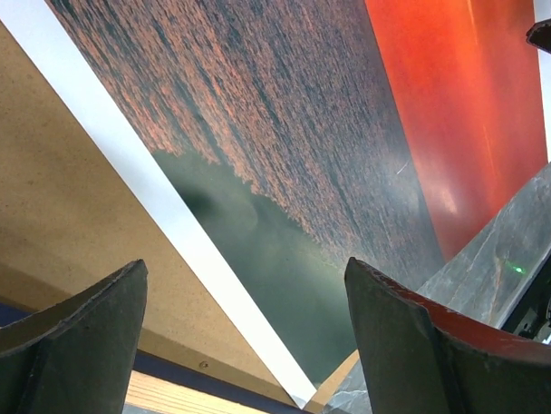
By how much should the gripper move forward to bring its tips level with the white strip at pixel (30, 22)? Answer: About 5.8 centimeters, forward only.
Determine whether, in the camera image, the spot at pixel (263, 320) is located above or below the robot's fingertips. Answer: In the camera image, the spot at pixel (263, 320) is below the robot's fingertips.
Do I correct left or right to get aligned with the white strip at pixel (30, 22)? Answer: Left, I think.
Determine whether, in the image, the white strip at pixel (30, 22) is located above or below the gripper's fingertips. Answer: The white strip at pixel (30, 22) appears above the gripper's fingertips in the image.
